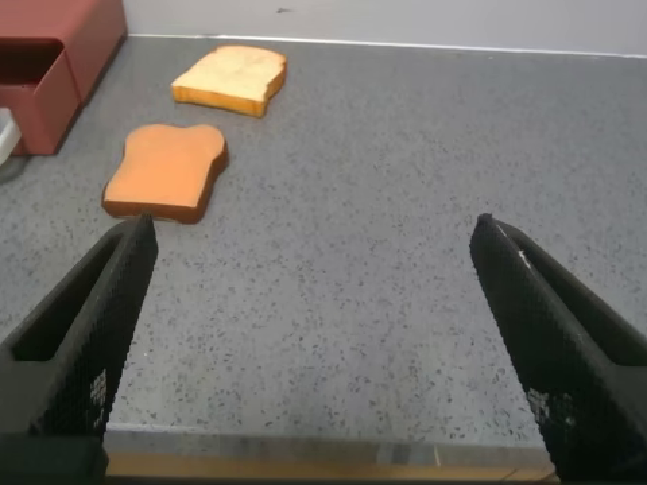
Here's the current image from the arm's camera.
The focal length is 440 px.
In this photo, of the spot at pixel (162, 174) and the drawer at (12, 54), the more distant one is the drawer at (12, 54).
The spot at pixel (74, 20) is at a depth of 0.450 m.
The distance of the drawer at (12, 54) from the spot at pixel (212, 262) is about 0.334 m.
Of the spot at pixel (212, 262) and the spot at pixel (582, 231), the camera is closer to the spot at pixel (212, 262).
